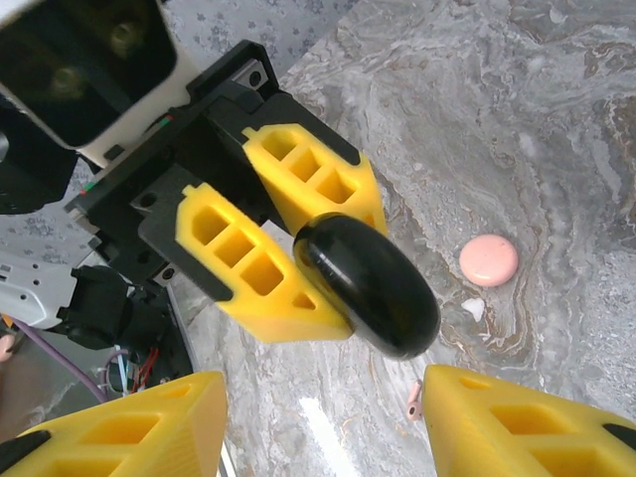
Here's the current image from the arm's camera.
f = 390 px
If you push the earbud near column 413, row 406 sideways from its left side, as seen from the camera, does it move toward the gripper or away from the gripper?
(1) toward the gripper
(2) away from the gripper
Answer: (2) away from the gripper
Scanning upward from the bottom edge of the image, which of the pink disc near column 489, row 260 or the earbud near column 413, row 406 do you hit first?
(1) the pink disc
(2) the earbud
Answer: (2) the earbud
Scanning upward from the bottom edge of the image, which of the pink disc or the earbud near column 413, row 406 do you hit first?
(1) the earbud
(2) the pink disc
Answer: (1) the earbud
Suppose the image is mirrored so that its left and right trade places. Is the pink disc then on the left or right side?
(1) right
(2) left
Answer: (2) left
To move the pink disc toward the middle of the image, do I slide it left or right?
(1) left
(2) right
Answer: (1) left
